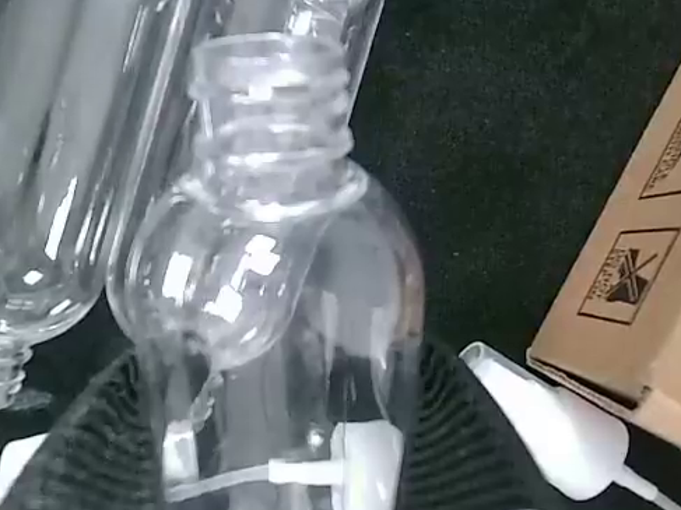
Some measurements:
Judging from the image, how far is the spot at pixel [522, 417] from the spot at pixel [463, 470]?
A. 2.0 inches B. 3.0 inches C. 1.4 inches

B.

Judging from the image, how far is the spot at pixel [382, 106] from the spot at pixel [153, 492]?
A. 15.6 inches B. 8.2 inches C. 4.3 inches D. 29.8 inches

C.

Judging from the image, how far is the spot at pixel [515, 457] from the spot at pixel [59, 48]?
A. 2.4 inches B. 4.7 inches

B.

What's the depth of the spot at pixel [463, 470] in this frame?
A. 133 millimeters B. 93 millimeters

B.

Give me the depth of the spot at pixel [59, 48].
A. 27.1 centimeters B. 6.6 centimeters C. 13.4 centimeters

C.

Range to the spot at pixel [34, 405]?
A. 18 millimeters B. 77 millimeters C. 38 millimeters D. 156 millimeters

D.

